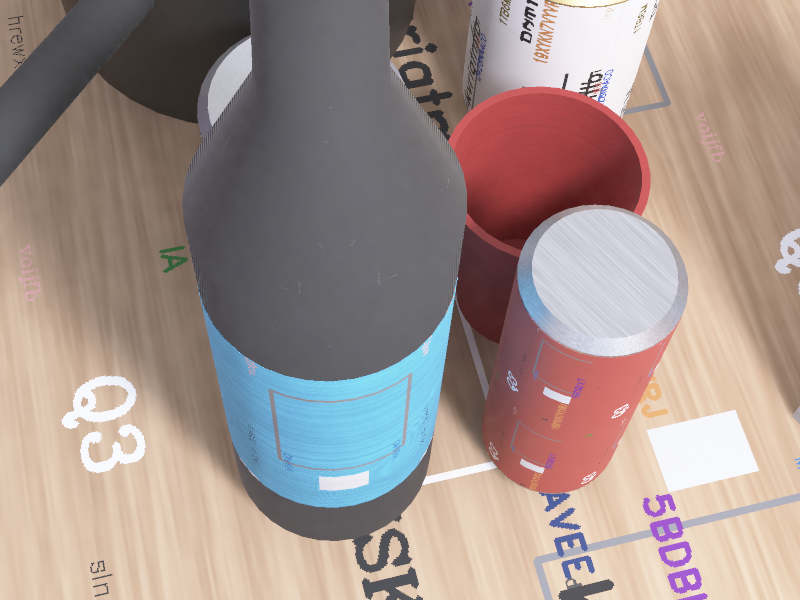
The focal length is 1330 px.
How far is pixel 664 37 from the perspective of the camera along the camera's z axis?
618mm

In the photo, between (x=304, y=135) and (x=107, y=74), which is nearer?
(x=304, y=135)

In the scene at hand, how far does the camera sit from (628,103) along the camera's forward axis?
60.0 centimetres

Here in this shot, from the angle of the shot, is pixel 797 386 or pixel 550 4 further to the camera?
pixel 797 386

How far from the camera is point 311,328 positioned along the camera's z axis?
1.116 feet

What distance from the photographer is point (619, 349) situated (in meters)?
0.398

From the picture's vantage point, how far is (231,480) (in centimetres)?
51.3

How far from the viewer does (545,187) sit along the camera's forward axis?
1.743 ft

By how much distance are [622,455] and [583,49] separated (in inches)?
6.25

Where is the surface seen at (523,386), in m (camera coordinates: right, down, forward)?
(0.041, 0.029, 0.442)

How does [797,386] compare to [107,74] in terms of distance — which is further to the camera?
[107,74]

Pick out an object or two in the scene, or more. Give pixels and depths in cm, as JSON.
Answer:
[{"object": "can", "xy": [580, 344], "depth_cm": 39.8}]

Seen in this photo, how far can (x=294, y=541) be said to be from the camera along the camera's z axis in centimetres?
50.3

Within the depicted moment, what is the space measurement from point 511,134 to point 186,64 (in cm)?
14.1

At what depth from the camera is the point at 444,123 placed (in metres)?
0.592

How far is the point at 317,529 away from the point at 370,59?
248 mm

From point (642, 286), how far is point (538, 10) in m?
0.141

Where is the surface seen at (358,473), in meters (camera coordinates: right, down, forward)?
(-0.014, 0.057, 0.440)
